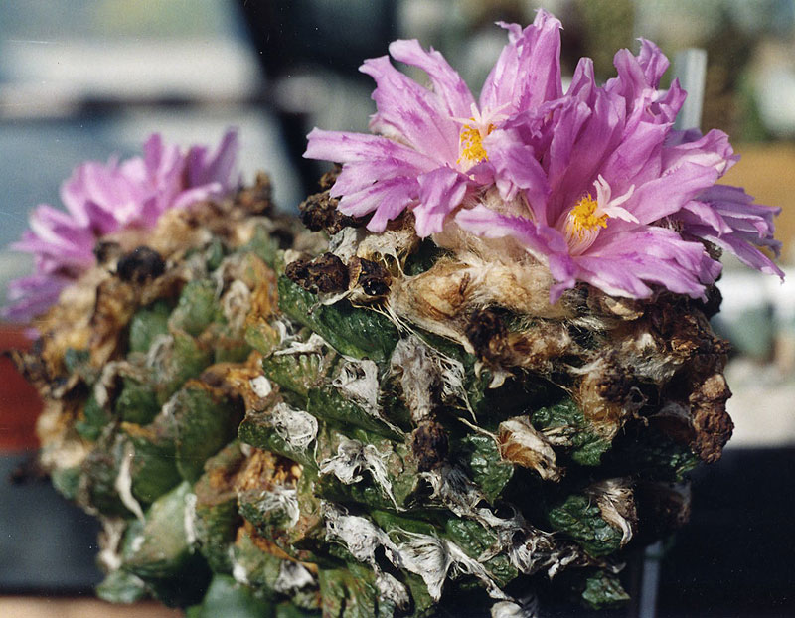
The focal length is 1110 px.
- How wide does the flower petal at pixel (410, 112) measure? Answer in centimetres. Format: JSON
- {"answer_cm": 0.6}
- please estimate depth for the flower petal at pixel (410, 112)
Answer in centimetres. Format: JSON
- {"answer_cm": 10.0}
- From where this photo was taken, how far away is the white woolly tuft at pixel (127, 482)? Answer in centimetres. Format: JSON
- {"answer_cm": 13.1}
